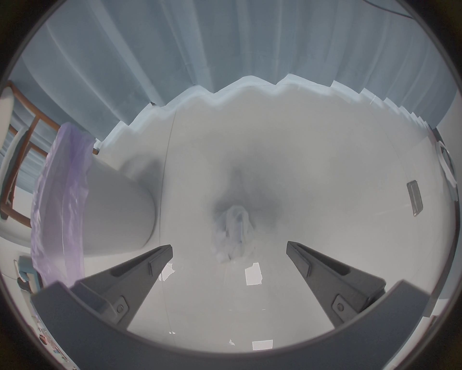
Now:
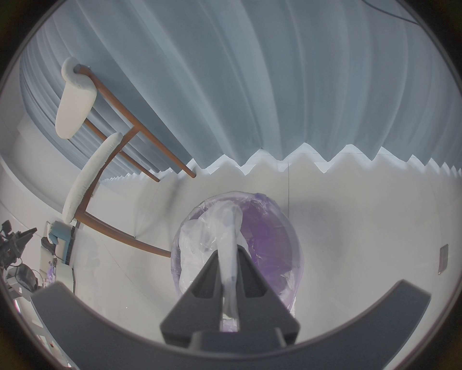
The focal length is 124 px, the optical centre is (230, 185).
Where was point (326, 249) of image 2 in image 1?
[210, 191]
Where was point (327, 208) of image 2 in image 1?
[212, 141]
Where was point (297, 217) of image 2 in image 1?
[174, 161]
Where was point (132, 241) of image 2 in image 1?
out of view
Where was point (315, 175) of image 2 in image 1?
[203, 112]
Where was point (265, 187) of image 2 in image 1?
[148, 139]
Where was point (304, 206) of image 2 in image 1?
[183, 146]
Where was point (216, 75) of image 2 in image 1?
out of view
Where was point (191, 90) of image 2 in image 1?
out of view
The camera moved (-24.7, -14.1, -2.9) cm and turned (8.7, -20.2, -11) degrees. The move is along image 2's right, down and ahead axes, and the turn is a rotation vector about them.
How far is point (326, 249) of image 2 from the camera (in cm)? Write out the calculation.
Same point in image 1: (210, 191)
Lens distortion: too large to triangulate
Depth by eye ≈ 29.5 cm
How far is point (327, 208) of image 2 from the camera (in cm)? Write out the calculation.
Same point in image 1: (212, 141)
Lens distortion: too large to triangulate
Depth by eye ≈ 35.5 cm
